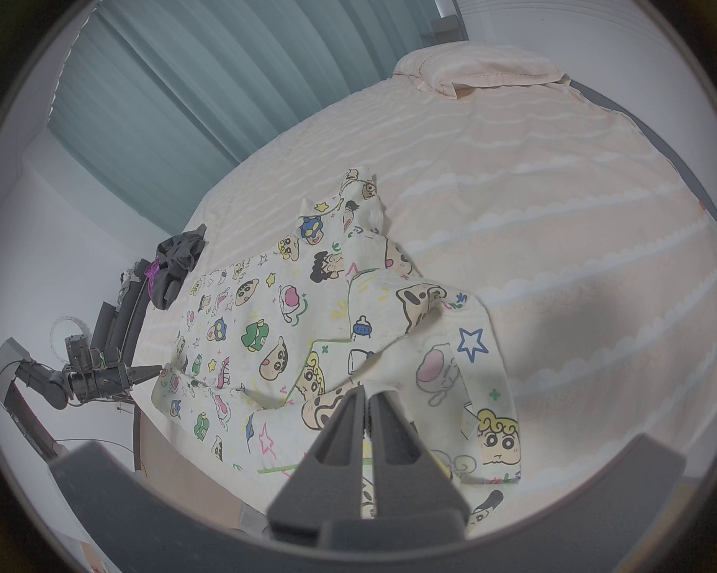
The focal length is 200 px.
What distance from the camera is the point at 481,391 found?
119mm

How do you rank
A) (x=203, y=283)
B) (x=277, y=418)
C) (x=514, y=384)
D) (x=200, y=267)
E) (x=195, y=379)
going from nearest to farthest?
(x=514, y=384) → (x=277, y=418) → (x=195, y=379) → (x=203, y=283) → (x=200, y=267)

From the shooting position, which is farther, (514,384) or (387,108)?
(387,108)

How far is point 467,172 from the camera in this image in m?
0.213

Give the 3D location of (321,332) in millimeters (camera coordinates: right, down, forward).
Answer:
(-40, 49, 206)

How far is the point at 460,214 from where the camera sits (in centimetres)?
19.5

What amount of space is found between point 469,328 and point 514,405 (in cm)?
6.9

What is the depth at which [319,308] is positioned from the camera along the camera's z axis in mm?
221

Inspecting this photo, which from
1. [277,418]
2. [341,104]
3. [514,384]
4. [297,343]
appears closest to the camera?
[514,384]

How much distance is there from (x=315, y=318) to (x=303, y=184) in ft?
1.090

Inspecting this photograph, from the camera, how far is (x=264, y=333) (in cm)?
24.7

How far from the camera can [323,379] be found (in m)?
0.169

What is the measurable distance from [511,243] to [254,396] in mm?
324

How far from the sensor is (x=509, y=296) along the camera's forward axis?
142mm

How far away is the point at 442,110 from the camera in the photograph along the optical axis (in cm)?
31.6

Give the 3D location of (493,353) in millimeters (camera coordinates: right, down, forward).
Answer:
(98, 49, 123)

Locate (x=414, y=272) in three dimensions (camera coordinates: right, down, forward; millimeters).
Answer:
(54, -13, 187)

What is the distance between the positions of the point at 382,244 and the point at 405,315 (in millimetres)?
83

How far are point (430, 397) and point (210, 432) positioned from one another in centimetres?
31.4

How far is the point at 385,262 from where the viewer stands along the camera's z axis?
19.2 centimetres

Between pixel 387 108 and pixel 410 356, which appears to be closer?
pixel 410 356

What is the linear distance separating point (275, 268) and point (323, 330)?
0.144m

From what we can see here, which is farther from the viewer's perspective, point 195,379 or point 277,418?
point 195,379
